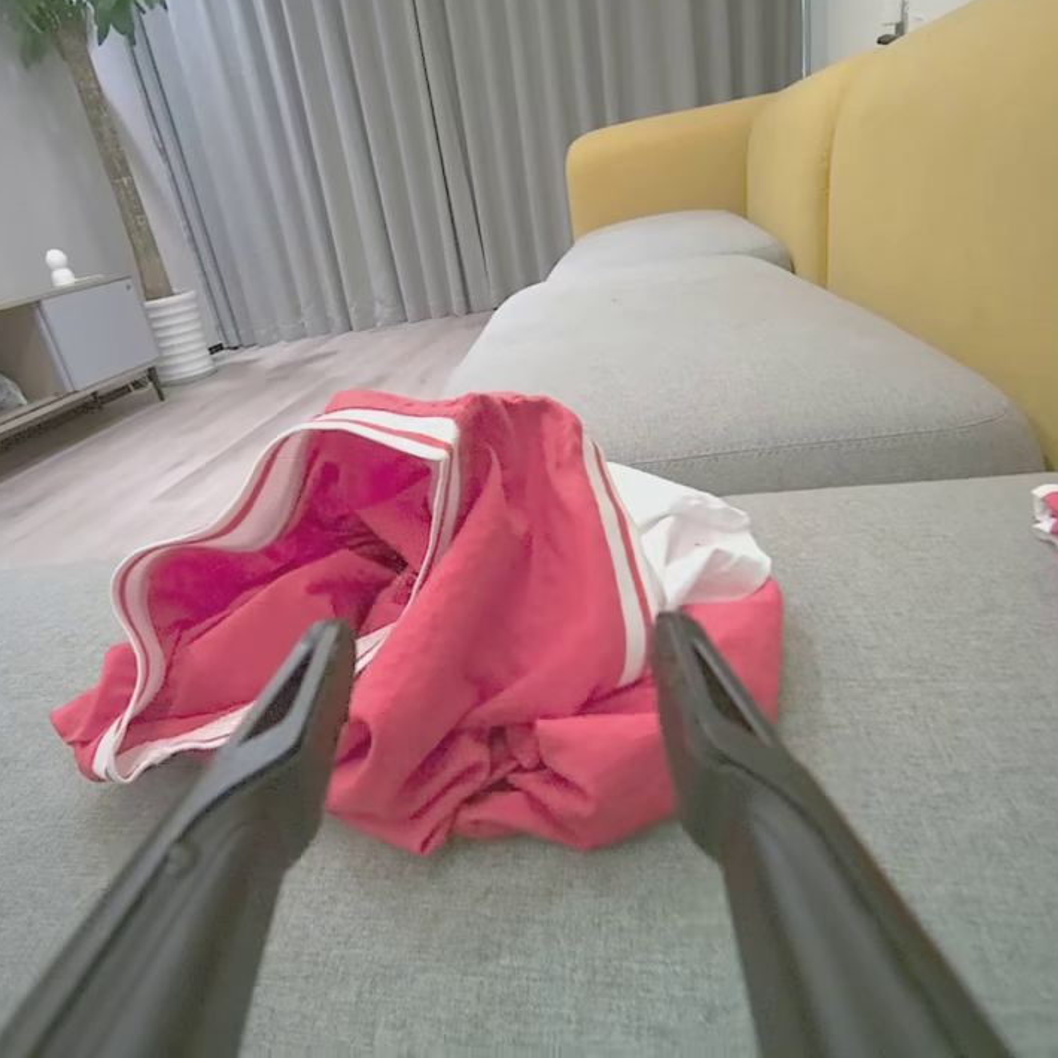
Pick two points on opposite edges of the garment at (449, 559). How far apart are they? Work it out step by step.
Actual size ≈ 13.2 cm
Edges: (385, 840), (487, 393)
Apparent size = sqrt((487 - 385)^2 + (840 - 393)^2) = 458 px
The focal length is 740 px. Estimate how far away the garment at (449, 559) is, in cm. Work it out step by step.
Distance from the camera = focal length * actual size / apparent size = 740 * 13.2 / 458 = 21.3 cm
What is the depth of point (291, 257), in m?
3.731
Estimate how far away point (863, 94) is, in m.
1.156
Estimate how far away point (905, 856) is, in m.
0.188
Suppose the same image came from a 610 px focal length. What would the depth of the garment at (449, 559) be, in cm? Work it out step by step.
Distance from the camera = focal length * actual size / apparent size = 610 * 13.2 / 458 = 17.6 cm
